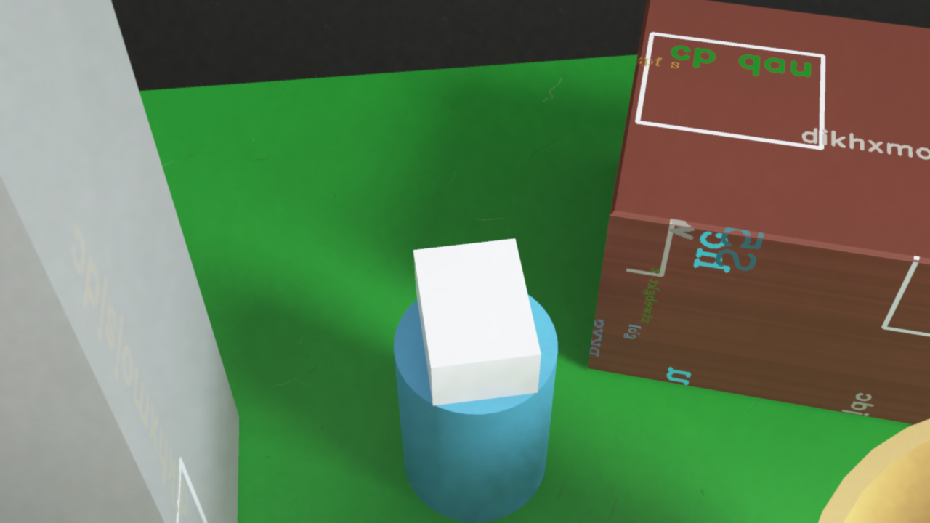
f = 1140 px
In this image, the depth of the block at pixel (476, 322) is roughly twenty centimetres.
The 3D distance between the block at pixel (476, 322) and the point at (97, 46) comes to eight centimetres.
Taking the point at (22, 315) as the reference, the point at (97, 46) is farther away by three centimetres.
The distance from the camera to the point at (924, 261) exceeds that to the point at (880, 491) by five centimetres.
